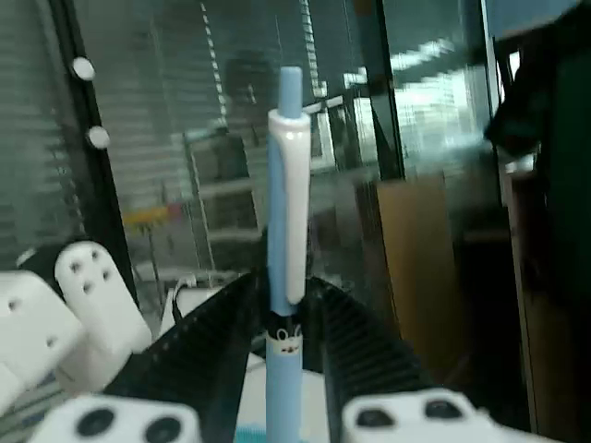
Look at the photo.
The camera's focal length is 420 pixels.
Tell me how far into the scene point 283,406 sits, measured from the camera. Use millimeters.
Maybe 140 millimeters.

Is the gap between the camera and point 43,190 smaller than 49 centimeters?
no

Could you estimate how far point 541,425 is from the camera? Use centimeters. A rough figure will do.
128 centimeters from the camera.

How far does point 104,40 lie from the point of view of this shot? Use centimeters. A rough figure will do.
Close to 78 centimeters.

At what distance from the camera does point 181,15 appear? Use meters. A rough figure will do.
Roughly 0.89 meters.

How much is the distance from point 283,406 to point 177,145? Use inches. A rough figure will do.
I get 32 inches.

